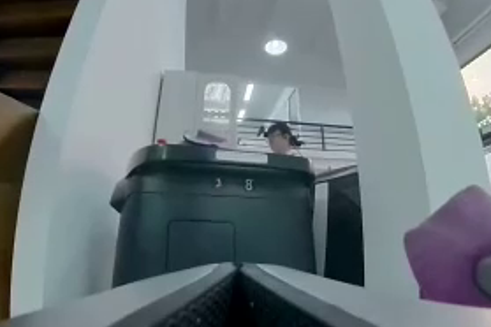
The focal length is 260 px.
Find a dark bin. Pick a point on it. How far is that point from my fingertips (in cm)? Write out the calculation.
Where the fingertips would meet: at (253, 258), depth ≈ 11.0 cm
Dark bin: at (213, 220), depth ≈ 60.9 cm
Ahead = object depth - fingertip depth = 60.9 - 11.0 = 49.9 cm
Right of the fingertips ≈ -5.9 cm
Down from the fingertips ≈ 14.7 cm
Distance = √(ahead² + right² + down²) = √(49.9² + (-5.9)² + 14.7²) = 52.4 cm
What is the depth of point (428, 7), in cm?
60.9
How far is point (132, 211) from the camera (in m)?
0.61
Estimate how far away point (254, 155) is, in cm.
62.9
